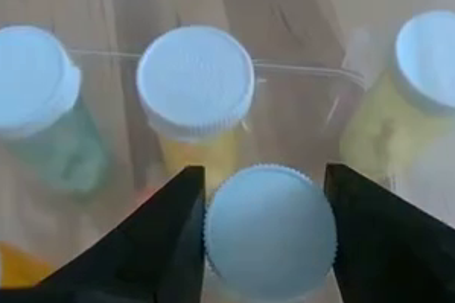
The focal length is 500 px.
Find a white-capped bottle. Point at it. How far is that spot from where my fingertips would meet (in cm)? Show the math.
Where the fingertips would meet: at (272, 184), depth ≈ 10.9 cm
White-capped bottle: at (268, 236), depth ≈ 8.8 cm
Ahead = object depth - fingertip depth = 8.8 - 10.9 = -2.1 cm
Right of the fingertips ≈ -0.3 cm
Down from the fingertips ≈ 0.6 cm
Total distance = √(ahead² + right² + down²) = √((-2.1)² + (-0.3)² + 0.6²) = 2.2 cm
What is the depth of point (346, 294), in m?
0.090
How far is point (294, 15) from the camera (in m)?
0.195
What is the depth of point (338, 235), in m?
0.091
